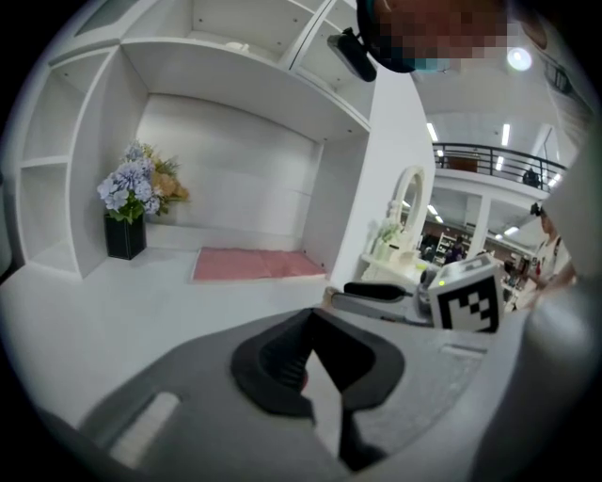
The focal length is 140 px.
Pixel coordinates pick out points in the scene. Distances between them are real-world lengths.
The direct distance between the spot at <296, 132> and the spot at <222, 236> works out to fifty centimetres.
From the lens, the spot at <296, 132> is about fifty centimetres away.
The z-distance from the camera to the spot at <319, 118> is thirty-nine centimetres.
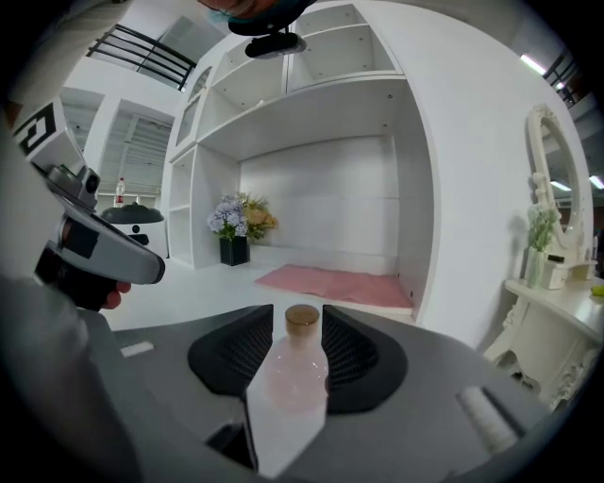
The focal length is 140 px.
The direct distance between the spot at <338, 189> and the spot at <195, 157> works out to sixty-two centimetres.
From the lens, the spot at <331, 197> is about fifty-one centimetres away.
The z-distance from the camera to the spot at <195, 157> is forty-nine centimetres.
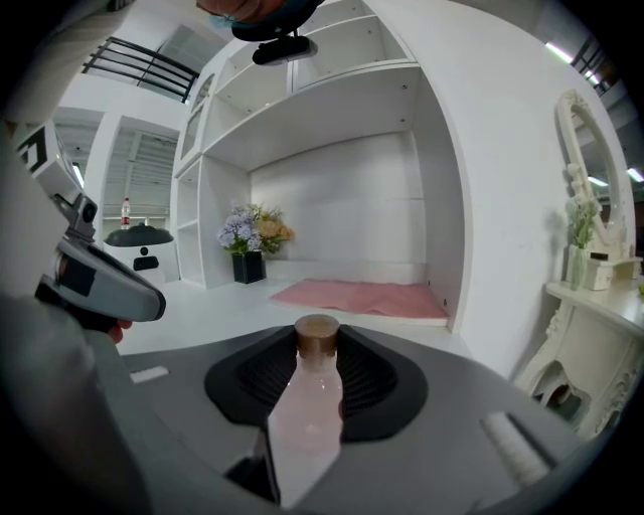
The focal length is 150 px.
The direct distance between the spot at <283, 343> and the spot at <236, 342> works out to three centimetres.
From the lens, the spot at <311, 352> is about nine centimetres away.
The z-distance from the camera to the spot at <236, 342> is seven centimetres.
